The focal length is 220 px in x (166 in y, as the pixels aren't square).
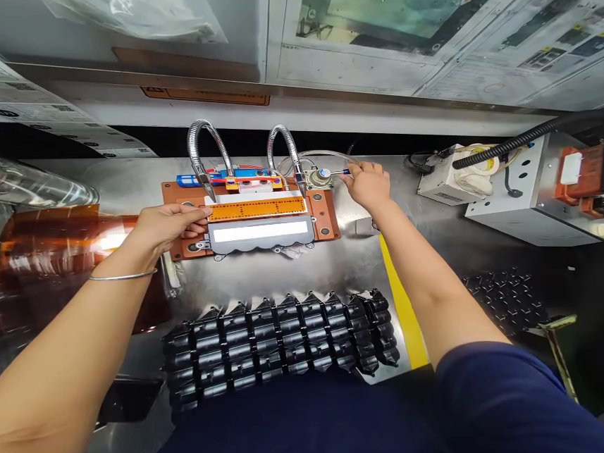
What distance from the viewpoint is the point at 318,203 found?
443mm

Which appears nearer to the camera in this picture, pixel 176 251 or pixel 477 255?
pixel 176 251

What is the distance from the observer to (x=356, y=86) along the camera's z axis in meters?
0.273

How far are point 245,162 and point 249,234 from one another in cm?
26.6

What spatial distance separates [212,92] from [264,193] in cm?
19.8

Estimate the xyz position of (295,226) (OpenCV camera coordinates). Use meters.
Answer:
(-0.011, 0.000, 0.391)

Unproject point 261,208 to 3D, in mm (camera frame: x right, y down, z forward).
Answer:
(-69, -41, 397)

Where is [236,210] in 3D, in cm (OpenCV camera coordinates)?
(-11.0, -3.7, 39.0)

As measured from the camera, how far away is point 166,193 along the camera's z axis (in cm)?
45.4

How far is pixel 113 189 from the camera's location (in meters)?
0.474

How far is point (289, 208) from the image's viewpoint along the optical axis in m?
0.407

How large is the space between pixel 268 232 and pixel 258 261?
0.196m

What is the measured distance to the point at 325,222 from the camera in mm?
442

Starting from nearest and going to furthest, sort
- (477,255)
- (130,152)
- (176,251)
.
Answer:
(176,251), (130,152), (477,255)

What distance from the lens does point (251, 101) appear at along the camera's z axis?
0.312m

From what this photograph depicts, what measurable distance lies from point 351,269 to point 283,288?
16.6cm

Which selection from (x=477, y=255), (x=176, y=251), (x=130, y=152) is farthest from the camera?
(x=477, y=255)

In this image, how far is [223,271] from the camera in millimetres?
494

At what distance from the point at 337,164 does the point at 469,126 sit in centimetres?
34.8

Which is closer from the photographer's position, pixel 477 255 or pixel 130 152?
pixel 130 152

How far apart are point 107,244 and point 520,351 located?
1.867 ft

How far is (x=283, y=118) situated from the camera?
367 mm
